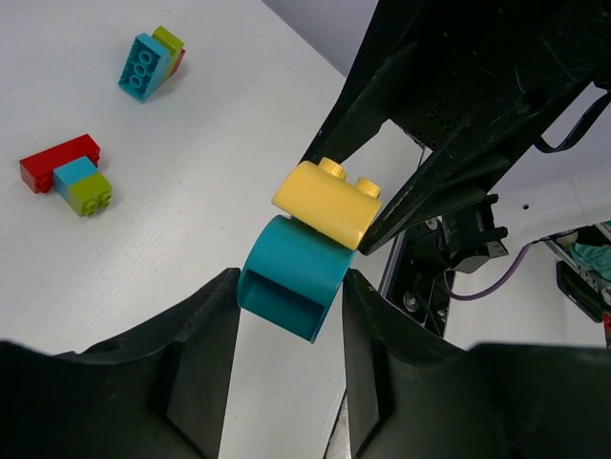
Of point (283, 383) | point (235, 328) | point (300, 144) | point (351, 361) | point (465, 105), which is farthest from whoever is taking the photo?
point (300, 144)

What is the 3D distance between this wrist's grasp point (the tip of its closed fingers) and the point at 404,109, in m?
0.111

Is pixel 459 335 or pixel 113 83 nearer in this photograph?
pixel 113 83

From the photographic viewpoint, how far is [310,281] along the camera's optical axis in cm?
12.1

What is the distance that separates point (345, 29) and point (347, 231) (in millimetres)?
647

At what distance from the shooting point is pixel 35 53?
38.3 centimetres

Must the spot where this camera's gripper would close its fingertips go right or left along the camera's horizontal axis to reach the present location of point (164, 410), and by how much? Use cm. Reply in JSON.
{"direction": "left", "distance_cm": 2.0}

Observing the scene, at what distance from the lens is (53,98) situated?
375 millimetres

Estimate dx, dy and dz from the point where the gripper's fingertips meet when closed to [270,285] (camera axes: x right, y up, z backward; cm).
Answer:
(-0.6, -0.1, 1.5)

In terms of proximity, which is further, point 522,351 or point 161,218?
point 161,218

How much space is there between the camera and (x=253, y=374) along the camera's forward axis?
37.9 cm

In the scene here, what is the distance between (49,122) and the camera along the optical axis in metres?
0.364

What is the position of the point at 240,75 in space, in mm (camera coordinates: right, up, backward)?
(-87, 227, -528)

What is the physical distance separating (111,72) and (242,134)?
0.165 m

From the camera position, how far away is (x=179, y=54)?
43.9 centimetres

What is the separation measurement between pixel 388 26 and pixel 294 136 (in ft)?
1.325

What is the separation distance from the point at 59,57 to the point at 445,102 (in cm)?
41.3

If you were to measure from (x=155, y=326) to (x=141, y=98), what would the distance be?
40.5cm

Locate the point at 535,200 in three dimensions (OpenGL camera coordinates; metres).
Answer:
(0.267, 0.040, -0.422)

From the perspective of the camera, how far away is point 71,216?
343 millimetres

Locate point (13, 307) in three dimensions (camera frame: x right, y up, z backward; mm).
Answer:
(-231, -58, -296)

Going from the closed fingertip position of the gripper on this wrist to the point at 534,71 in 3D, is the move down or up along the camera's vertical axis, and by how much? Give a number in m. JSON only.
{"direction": "up", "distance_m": 0.072}

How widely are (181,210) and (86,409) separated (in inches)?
14.59

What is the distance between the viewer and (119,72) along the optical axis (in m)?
0.426

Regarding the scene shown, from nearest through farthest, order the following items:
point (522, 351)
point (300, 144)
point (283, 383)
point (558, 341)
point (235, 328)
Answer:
point (522, 351)
point (235, 328)
point (283, 383)
point (300, 144)
point (558, 341)

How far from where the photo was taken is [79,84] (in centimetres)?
39.6

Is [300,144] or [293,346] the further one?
[300,144]
